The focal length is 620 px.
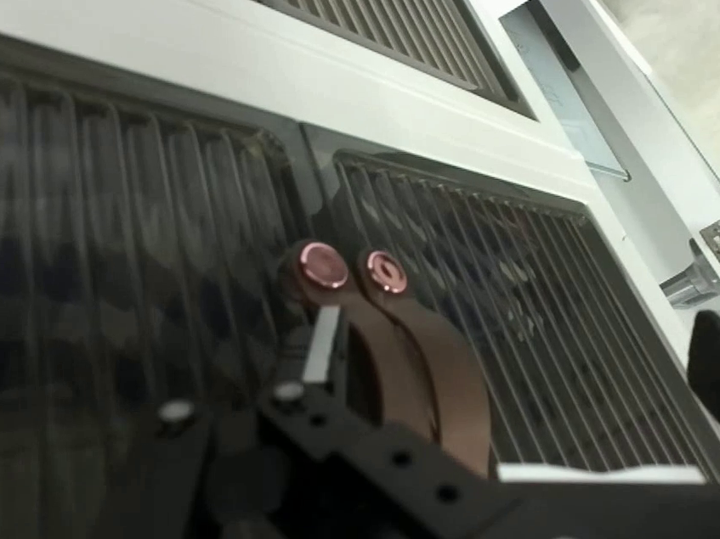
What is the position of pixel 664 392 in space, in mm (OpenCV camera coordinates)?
(142, 58, 284)

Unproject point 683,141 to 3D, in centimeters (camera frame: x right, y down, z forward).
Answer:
(36.9, -14.6, 68.7)

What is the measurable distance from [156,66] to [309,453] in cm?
15.2

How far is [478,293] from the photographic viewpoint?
0.823ft

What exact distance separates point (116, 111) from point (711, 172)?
70.3cm

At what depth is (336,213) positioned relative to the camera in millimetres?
217

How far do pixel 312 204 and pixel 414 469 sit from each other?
0.442 ft

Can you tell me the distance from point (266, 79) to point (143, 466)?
0.562 ft

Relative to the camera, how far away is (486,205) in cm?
28.5

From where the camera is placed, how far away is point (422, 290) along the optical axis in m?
0.230

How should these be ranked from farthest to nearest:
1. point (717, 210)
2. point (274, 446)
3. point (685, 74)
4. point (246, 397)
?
point (685, 74) > point (717, 210) > point (246, 397) > point (274, 446)

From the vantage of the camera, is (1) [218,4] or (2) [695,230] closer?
(1) [218,4]

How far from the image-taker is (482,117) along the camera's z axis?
0.333 metres

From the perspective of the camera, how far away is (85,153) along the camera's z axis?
0.565 ft

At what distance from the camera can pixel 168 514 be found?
88 mm

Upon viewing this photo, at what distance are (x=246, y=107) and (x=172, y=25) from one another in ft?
0.127

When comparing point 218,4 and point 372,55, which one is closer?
point 218,4

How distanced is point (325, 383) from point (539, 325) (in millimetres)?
165

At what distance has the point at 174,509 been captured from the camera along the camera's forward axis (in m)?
0.089

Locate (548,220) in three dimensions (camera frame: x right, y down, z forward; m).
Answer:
(0.097, -0.025, 0.316)

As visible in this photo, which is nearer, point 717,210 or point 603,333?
point 603,333

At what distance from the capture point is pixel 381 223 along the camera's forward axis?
0.234 meters

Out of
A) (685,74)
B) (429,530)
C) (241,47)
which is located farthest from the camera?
(685,74)
